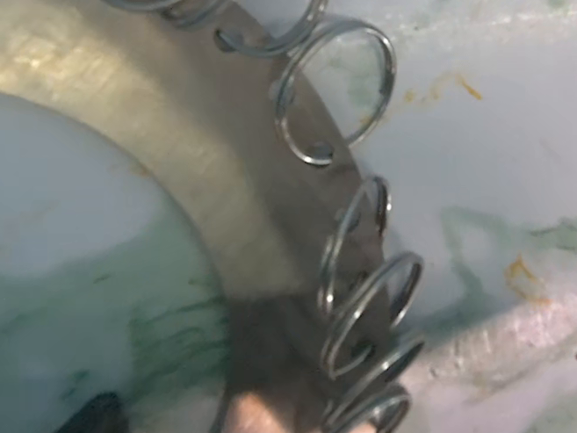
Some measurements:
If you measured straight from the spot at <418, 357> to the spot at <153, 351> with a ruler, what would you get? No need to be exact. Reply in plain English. 5 centimetres or so.
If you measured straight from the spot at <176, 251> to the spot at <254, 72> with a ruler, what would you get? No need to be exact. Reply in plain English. Roughly 3 centimetres.
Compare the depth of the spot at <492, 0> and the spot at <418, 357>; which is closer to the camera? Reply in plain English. The spot at <492, 0> is nearer.
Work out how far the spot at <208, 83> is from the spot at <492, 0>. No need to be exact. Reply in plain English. Around 5 centimetres, point to point.
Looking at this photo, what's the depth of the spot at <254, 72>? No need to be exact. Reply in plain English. Roughly 9 centimetres from the viewpoint.
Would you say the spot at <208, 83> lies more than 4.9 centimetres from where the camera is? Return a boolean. True
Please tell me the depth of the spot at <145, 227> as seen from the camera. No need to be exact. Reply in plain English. Roughly 10 centimetres.
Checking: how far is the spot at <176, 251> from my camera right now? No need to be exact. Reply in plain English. Roughly 10 centimetres from the viewpoint.
